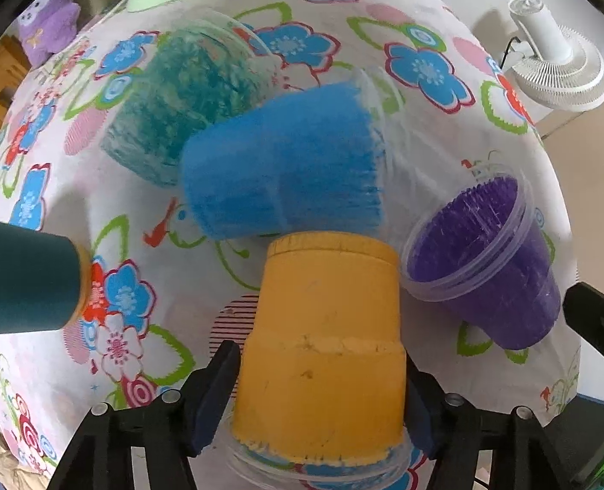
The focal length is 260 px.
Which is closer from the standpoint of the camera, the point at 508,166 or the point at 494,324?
the point at 494,324

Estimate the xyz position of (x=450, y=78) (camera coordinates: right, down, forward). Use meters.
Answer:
(0.124, -0.148, 0.165)

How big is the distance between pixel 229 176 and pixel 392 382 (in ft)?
0.286

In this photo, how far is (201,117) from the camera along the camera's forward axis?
10.2cm

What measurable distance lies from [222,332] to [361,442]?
9.2 centimetres

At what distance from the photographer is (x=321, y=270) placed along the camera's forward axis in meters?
0.082

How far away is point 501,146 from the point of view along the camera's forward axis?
155 mm

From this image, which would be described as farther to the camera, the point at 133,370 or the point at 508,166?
the point at 508,166

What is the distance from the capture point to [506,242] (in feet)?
0.219

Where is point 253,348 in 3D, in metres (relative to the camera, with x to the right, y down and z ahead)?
(-0.016, 0.033, 0.078)

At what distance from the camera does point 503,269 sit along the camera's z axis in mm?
71

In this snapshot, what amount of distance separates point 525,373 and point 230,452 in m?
0.212

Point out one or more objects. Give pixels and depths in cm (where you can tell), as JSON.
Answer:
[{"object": "dark teal cup", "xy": [12, 281]}, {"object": "yellow cup", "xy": [324, 354], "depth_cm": 6.9}, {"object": "blue cup", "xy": [282, 166], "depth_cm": 8.1}, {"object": "purple cup", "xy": [483, 260], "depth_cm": 7.1}, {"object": "green-speckled cup", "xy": [183, 103], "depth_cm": 9.4}]

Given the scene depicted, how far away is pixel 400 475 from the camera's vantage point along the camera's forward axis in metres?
0.107

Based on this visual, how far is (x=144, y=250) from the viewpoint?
134mm

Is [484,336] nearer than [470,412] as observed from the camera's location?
No

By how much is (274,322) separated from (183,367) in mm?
83

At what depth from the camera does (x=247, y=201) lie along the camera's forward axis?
0.292 feet
